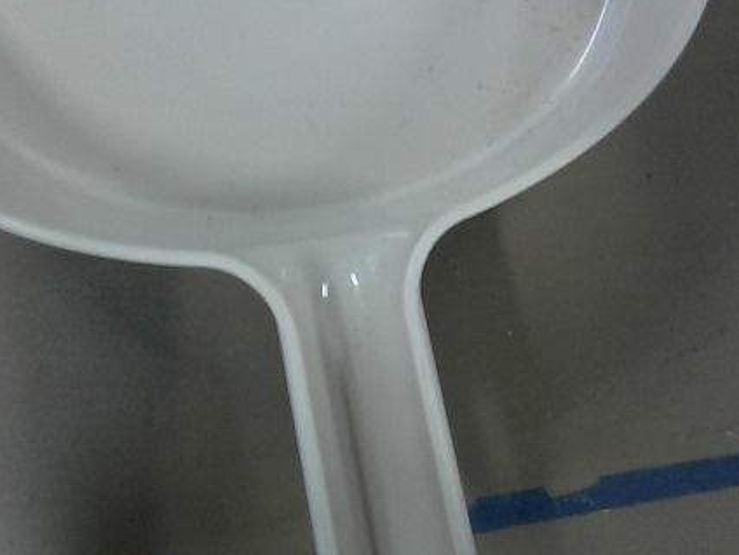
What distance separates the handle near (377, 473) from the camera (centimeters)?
16.2 cm

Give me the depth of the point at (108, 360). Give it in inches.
9.1 in

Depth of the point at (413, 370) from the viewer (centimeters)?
16.3 cm

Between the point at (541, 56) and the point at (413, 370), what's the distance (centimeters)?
11.2 cm

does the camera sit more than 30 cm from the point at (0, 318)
no

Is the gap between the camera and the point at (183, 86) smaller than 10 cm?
no

